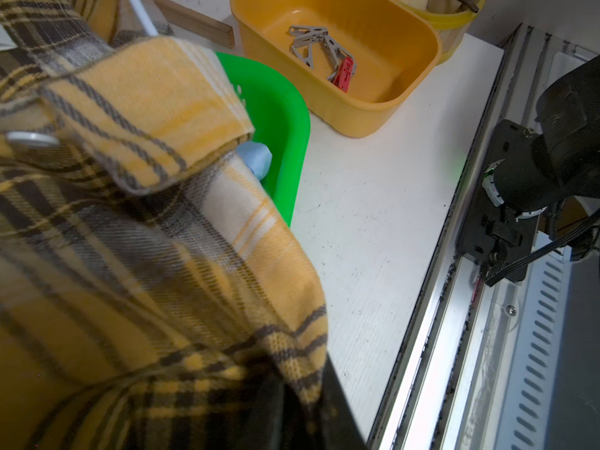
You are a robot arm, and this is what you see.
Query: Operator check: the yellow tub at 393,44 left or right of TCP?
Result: Right
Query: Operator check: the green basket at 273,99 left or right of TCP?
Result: Left
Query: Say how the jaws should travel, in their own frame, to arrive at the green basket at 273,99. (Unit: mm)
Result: 20 mm to the left, 76 mm up, 182 mm forward
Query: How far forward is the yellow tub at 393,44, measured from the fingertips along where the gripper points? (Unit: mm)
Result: 346 mm
